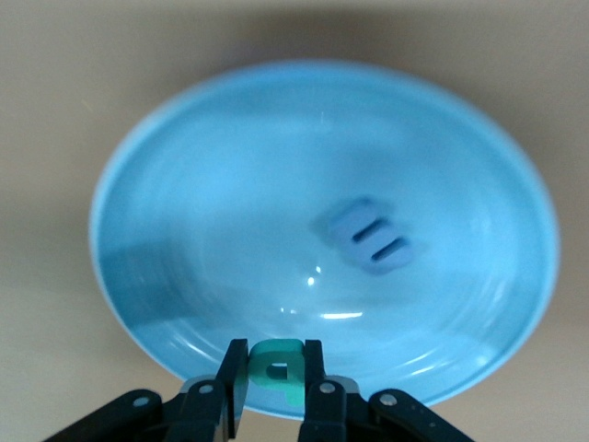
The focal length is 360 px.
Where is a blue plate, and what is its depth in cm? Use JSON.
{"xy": [231, 184], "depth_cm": 15.4}
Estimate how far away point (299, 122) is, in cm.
13.5
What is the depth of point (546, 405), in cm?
23.2
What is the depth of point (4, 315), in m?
0.220
